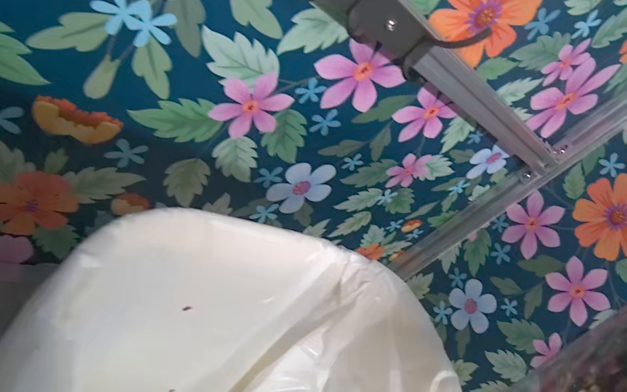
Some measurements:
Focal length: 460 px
Q1. Please tell me whether point [154, 22] or point [531, 114] is farther from the camera.
A1. Probably point [531, 114].

Q2. What's the distance from my viewpoint to point [304, 80]? A rough figure will do.
A2. About 44cm from the camera.

Q3. Which would the camera see as farther away: point [426, 149] or point [106, 249]?
A3. I think point [426, 149].

Q4. Along the viewing direction, how far away is point [498, 344]? A rough figure will do.
A4. Close to 70cm.

